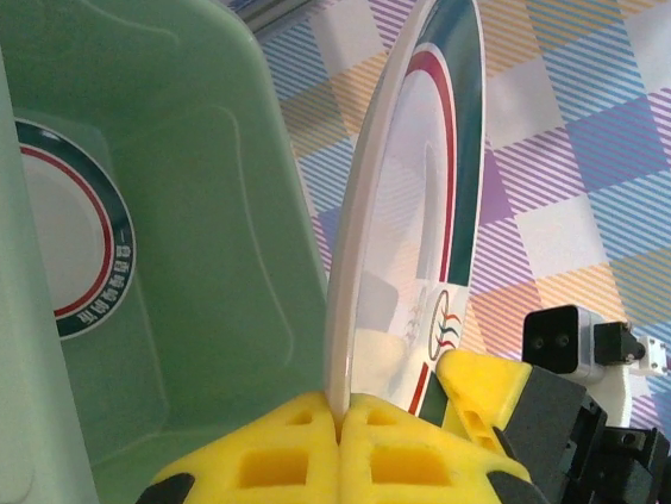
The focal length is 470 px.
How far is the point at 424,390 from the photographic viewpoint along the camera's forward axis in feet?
0.66

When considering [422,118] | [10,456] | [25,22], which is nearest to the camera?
[422,118]

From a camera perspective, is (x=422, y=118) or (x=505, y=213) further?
(x=505, y=213)

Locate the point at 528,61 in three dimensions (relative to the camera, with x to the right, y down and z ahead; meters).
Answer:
(0.236, -0.232, 0.562)

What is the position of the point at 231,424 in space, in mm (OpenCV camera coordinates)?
(-89, 148, 402)

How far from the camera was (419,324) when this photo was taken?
7.69 inches

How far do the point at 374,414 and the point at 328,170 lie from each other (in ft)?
2.04

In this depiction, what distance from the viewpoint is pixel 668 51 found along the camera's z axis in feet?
1.66

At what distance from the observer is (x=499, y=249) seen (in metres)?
0.62

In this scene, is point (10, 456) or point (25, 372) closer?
point (25, 372)

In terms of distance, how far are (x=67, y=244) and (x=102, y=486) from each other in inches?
7.75

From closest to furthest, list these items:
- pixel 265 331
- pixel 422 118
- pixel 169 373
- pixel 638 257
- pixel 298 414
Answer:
pixel 298 414
pixel 422 118
pixel 265 331
pixel 169 373
pixel 638 257

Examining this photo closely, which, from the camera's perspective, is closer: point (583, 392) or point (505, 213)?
point (583, 392)

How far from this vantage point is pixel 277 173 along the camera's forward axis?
40.5 centimetres

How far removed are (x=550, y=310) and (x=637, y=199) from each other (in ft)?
1.16

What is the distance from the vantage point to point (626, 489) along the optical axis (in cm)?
19.7

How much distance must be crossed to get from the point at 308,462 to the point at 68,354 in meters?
0.38

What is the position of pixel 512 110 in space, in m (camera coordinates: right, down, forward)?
(0.221, -0.177, 0.580)

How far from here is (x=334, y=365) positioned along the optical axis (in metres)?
0.08

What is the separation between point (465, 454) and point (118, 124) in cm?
48.0

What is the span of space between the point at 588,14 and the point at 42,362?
0.62 metres

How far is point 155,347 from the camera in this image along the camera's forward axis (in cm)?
45.9

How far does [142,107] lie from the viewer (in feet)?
1.44
